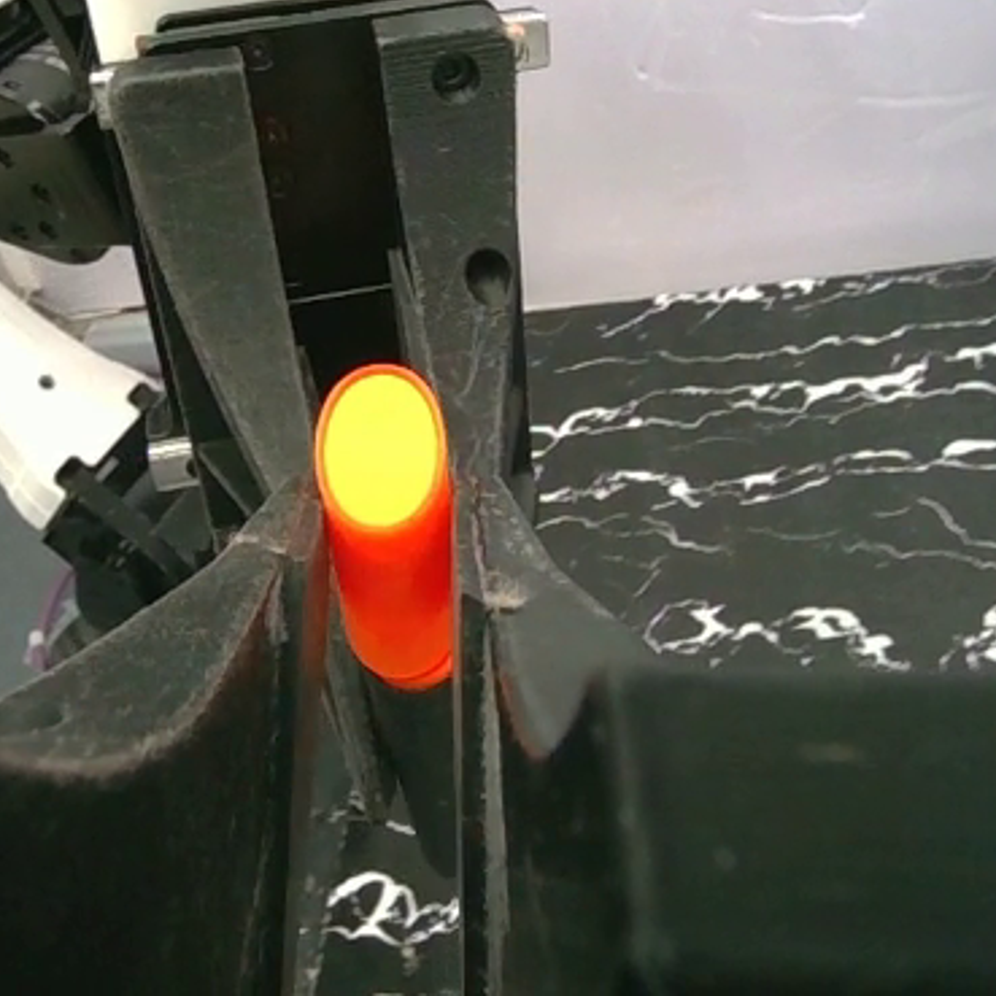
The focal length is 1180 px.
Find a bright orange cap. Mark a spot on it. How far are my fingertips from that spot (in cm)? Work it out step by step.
Where the fingertips would meet: at (388, 499), depth ≈ 14.9 cm
Bright orange cap: at (379, 449), depth ≈ 12.5 cm
Forward = object depth - fingertip depth = 12.5 - 14.9 = -2.4 cm
Right of the fingertips ≈ 0.0 cm
Down from the fingertips ≈ -0.8 cm
Distance = sqrt(forward^2 + right^2 + down^2) = sqrt((-2.4)^2 + 0.0^2 + (-0.8)^2) = 2.5 cm
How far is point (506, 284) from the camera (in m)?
0.196
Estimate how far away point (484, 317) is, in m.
0.193
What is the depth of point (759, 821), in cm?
3.3
